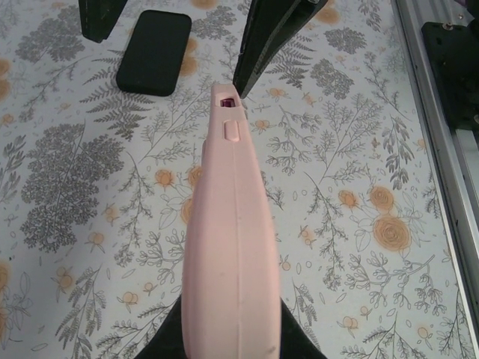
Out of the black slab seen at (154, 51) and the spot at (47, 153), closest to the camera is the spot at (47, 153).
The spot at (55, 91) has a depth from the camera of 394mm.
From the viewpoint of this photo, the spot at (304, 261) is 325mm away.
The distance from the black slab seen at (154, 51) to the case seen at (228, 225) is 423mm.
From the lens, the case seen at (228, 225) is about 61mm away.
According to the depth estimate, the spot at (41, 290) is 286mm from the camera.
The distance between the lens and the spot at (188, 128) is 387mm.
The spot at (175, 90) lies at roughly 414mm from the camera.
